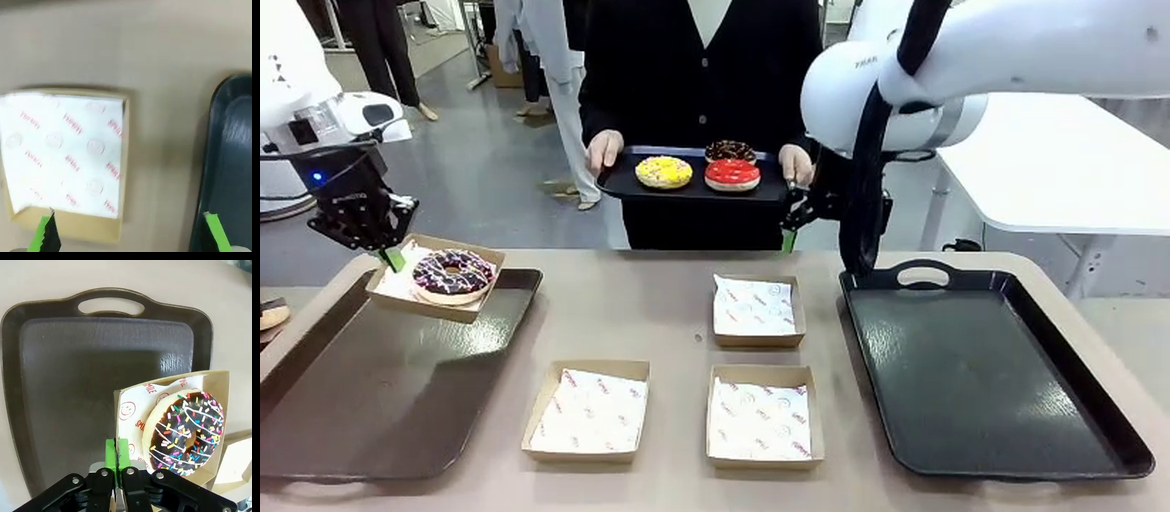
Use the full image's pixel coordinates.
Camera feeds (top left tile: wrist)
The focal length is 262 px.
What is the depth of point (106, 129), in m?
0.26
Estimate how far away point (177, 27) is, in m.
0.23
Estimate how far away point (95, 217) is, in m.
0.29
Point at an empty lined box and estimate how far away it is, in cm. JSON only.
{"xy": [64, 154], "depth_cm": 27.5}
